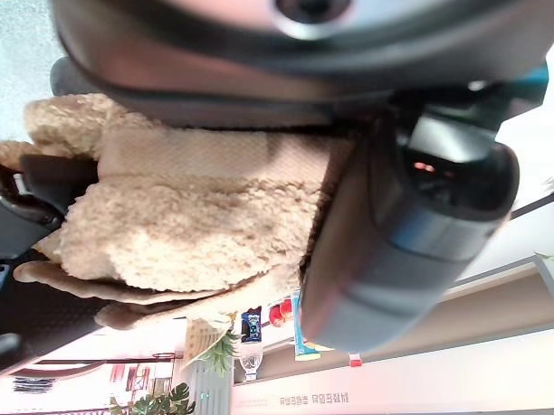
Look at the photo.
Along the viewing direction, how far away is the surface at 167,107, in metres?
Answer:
Approx. 0.06 m.
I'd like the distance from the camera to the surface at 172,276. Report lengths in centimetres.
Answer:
Approx. 8 cm.
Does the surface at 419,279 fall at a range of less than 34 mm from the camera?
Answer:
No.
